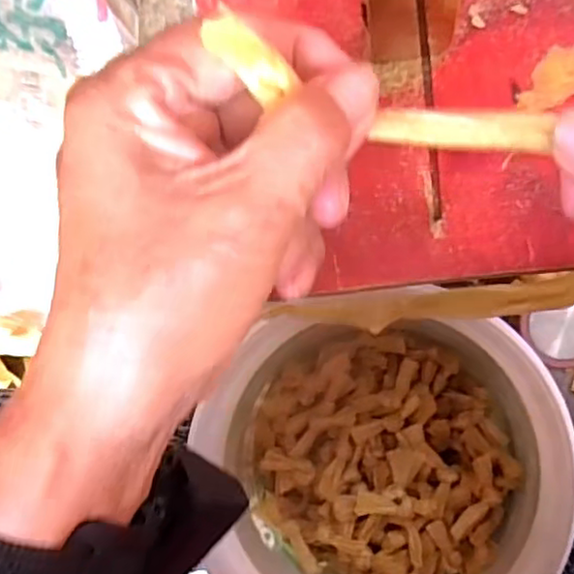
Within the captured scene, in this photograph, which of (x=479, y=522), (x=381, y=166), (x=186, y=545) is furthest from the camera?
(x=479, y=522)

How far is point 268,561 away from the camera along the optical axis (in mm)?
525

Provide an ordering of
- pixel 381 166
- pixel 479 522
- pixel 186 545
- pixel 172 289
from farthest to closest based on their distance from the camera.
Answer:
pixel 479 522
pixel 381 166
pixel 186 545
pixel 172 289

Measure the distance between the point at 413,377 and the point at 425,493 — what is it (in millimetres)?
104

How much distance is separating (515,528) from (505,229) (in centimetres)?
35.1

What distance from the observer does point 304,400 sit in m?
0.587

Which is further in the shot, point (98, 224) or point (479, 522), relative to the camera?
point (479, 522)

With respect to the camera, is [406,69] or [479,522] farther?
[479,522]

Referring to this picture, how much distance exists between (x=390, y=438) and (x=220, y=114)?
458 mm

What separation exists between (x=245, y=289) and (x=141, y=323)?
0.026 m

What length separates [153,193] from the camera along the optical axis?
0.536 feet

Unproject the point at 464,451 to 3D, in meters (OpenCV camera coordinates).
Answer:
(0.160, 0.149, 0.575)

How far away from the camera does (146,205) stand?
162 millimetres

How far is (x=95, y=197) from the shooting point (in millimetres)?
163

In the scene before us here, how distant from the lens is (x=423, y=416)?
0.571 meters

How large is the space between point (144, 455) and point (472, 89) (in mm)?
191

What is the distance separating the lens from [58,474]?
16.6 centimetres

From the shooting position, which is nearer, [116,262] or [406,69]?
[116,262]

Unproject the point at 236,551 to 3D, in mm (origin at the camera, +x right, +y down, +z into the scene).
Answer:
(-37, 199, 491)

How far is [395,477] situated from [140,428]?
0.427 meters

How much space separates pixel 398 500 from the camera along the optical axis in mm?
533

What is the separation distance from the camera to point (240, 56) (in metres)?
0.160

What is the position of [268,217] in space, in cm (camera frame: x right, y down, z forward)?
(-0.4, -1.6, 15.9)
